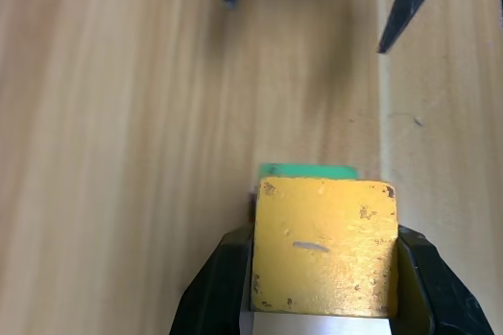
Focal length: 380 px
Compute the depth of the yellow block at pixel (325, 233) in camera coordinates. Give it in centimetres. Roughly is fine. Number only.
11
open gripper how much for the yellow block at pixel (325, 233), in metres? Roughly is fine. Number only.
0.04
